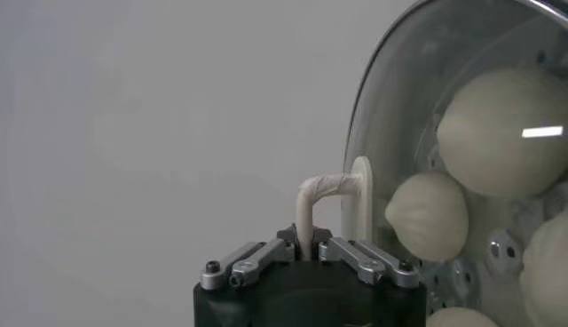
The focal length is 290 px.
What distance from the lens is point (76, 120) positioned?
1.504 ft

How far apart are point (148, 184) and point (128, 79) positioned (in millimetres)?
172

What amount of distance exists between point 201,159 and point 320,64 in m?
0.265

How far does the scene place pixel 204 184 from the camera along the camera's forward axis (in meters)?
0.500

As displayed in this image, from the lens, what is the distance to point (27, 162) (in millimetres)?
454

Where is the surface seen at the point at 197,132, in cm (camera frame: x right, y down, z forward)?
(-14.9, -5.4, 49.5)

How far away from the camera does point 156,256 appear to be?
0.494 meters

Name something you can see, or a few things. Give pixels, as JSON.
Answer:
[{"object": "glass", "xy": [408, 98]}]

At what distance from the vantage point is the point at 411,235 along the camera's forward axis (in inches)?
9.33

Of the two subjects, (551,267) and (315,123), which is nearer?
(551,267)

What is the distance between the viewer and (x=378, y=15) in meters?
0.516

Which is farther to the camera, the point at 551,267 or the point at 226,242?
the point at 226,242

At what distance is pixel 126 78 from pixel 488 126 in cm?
49.1

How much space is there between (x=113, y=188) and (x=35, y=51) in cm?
23.7

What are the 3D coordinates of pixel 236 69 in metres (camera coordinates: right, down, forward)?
(-0.084, -0.161, 0.497)

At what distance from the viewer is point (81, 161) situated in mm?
465

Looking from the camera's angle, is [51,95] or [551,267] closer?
[551,267]

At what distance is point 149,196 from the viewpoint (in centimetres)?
48.9
